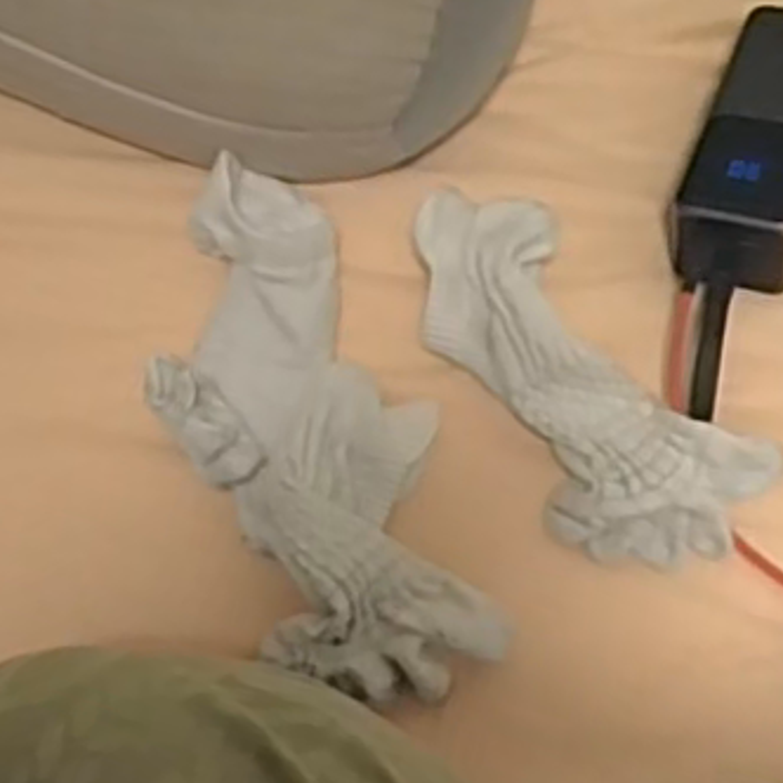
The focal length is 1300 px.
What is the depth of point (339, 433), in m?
0.508
